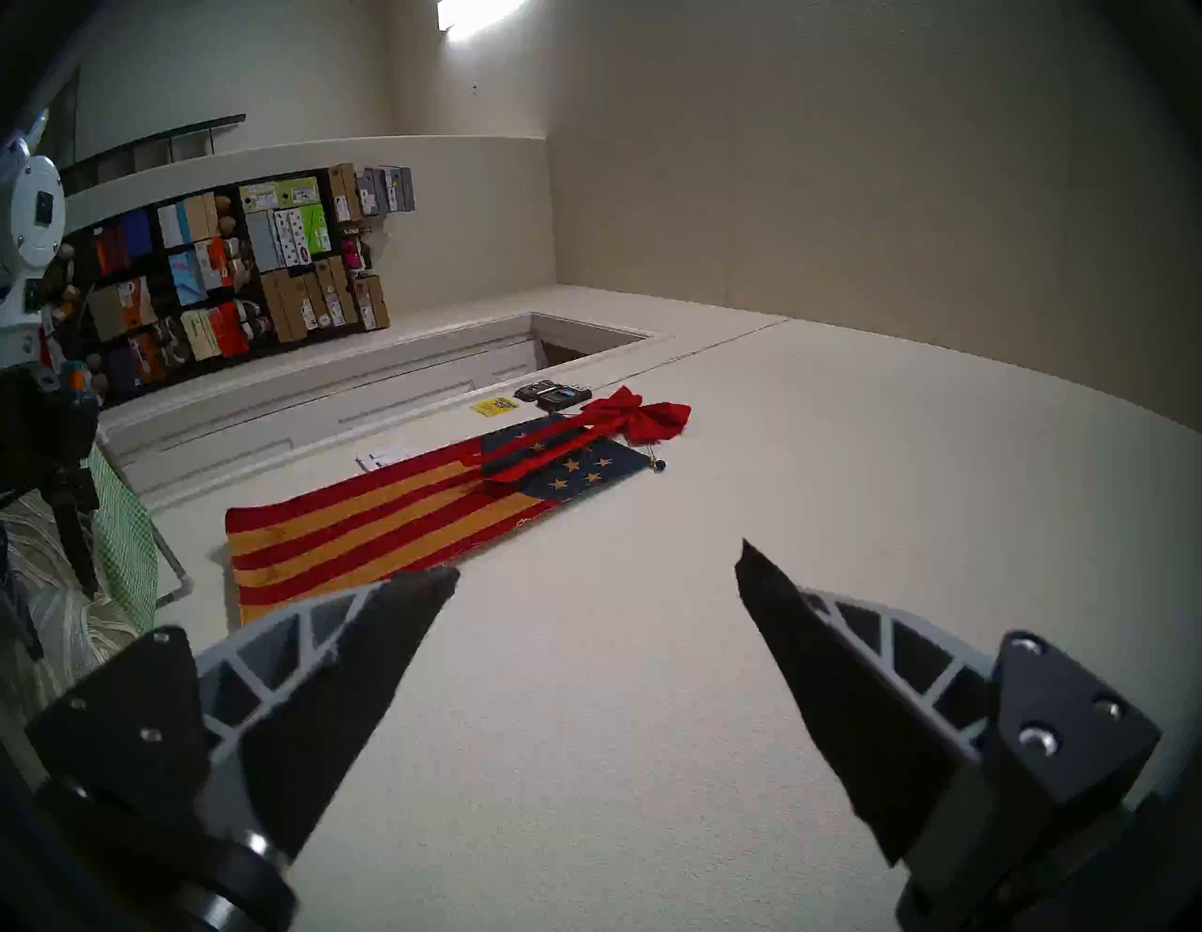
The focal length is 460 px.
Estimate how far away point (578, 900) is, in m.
0.302
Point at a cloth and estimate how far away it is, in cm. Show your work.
Location: (415, 512)
Edge pixels: (233, 567), (628, 447)
Apparent size = sqrt((628 - 233)^2 + (567 - 447)^2) = 413 px
Actual size: about 73.4 cm
Distance from the camera = focal length * actual size / apparent size = 460 * 73.4 / 413 = 81.8 cm
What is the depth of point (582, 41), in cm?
214.0
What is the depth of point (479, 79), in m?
2.858
